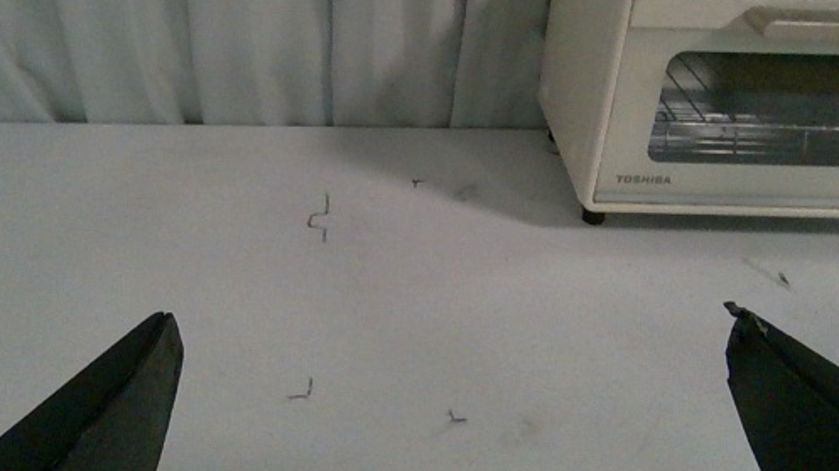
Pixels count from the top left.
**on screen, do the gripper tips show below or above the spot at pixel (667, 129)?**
below

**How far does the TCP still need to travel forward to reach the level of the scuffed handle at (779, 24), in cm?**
33.5cm

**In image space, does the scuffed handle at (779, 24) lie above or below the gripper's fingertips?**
above

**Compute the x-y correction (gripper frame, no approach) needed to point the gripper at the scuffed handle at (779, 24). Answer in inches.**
right 9.6in and down 2.3in

